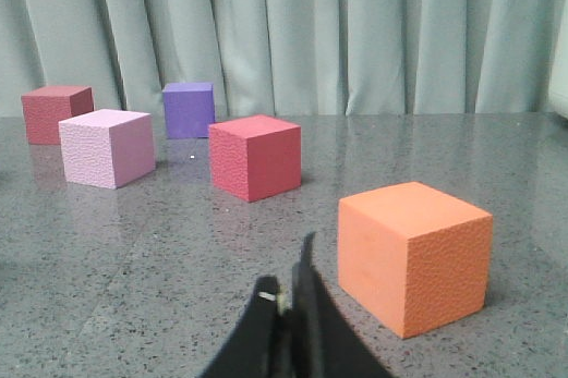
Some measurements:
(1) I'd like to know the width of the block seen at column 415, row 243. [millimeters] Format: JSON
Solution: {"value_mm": 85}
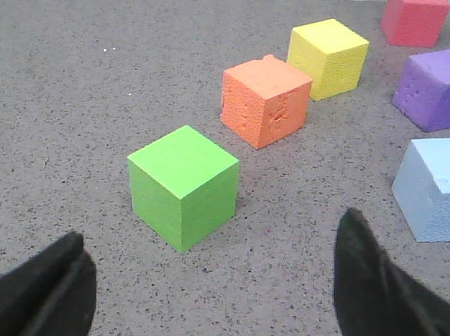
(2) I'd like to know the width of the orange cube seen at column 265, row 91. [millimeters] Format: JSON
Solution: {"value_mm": 83}
